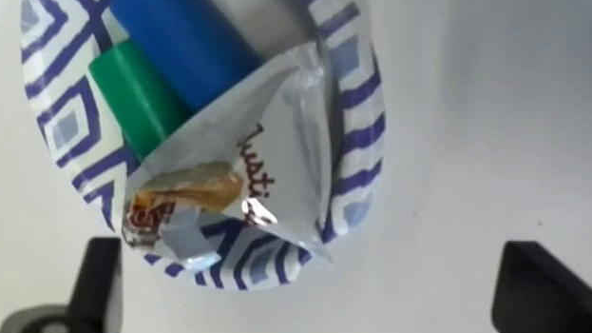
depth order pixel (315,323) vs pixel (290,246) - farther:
Pixel (315,323).
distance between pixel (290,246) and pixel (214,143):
4.4 centimeters.
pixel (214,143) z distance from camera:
23.0 centimeters.
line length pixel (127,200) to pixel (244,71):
6.2 centimeters.
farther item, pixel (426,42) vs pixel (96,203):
Pixel (96,203).
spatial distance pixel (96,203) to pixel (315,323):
10.3 centimeters.
